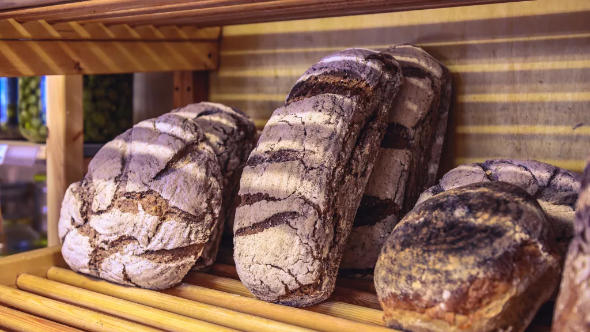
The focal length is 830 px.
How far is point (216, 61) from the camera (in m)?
1.233
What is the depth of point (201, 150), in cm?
95.3
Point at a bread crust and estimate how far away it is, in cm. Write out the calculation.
Location: (311, 176)
Endpoints: (264, 298), (361, 50)
Span in the image = √((361 − 264)² + (298 − 50)²) = 266 px
Physical span ≈ 28.0 cm
Distance from the camera = focal length × physical span / span in the image = 830 × 28.0 / 266 = 87.4 cm
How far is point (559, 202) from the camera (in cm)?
84.9
